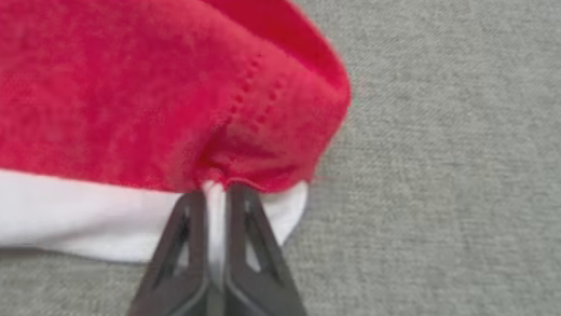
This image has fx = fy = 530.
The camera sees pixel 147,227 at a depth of 9.9 cm.
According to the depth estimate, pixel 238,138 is 10.3 cm from the camera.
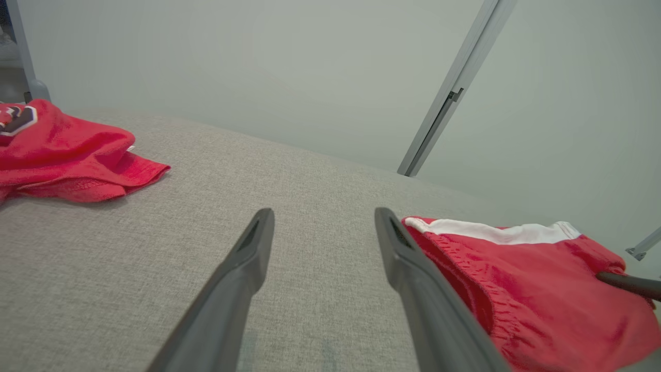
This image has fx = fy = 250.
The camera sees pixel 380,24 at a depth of 54.2 cm.
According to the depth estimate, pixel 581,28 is 54.1 cm from the camera.
